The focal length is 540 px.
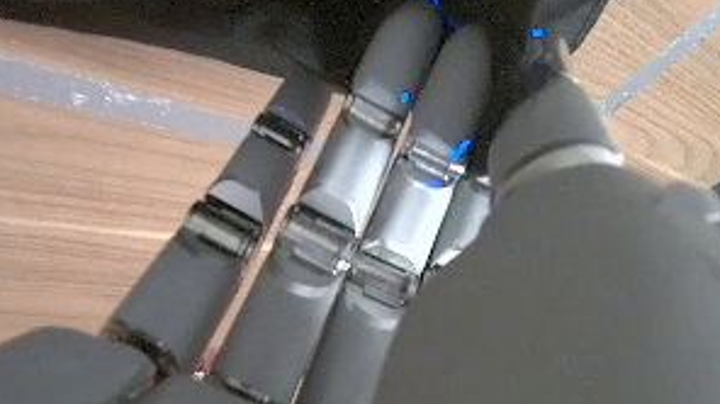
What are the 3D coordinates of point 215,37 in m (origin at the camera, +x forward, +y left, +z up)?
(0.213, 0.054, 0.055)

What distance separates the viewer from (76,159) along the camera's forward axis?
26.8 cm

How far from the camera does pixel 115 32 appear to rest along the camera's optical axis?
22.0 centimetres

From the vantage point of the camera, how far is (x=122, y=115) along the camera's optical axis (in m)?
0.26

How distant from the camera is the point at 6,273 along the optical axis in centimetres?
32.7

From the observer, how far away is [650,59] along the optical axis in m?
0.32

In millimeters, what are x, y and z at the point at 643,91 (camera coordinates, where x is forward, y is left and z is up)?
(338, -174, 61)

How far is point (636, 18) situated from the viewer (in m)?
0.29

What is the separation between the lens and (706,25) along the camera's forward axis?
1.002ft

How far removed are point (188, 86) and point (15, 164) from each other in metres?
0.09

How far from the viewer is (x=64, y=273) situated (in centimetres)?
34.3

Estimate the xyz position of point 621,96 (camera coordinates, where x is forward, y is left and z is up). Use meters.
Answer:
(0.338, -0.160, 0.058)

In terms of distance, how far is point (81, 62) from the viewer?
228mm

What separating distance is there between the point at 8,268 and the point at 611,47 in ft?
1.19
